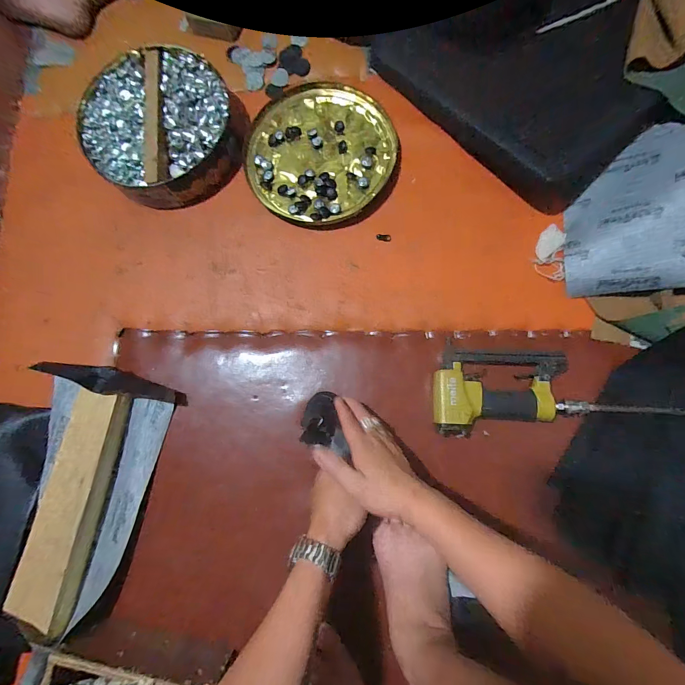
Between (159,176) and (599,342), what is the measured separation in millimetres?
741

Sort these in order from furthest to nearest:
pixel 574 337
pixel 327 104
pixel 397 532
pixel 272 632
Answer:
pixel 327 104, pixel 574 337, pixel 397 532, pixel 272 632

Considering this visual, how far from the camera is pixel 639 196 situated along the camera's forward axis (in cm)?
49.4

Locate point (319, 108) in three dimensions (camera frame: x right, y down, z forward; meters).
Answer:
(-0.042, -0.417, 0.602)

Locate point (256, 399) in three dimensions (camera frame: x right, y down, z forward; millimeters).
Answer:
(-137, 90, 536)

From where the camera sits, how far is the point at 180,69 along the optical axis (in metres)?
0.572

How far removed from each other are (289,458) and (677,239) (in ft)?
2.091

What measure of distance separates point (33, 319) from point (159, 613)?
552 millimetres

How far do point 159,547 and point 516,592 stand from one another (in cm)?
49.9

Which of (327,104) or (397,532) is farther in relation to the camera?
(327,104)

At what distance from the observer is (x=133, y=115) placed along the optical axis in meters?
0.566

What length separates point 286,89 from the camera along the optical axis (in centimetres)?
61.7

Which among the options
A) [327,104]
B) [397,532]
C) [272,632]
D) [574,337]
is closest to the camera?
[272,632]

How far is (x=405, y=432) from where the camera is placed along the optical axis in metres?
0.546

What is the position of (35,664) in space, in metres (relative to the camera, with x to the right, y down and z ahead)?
(-0.396, 0.416, 0.437)

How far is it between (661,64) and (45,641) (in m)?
1.178

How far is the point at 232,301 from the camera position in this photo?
0.564 meters

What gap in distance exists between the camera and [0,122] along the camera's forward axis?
2.159 feet

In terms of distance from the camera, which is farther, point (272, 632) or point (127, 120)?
point (127, 120)

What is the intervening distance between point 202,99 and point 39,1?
0.345m

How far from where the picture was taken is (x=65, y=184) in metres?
0.618

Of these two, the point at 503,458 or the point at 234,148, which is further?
the point at 234,148

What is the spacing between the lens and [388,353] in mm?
559
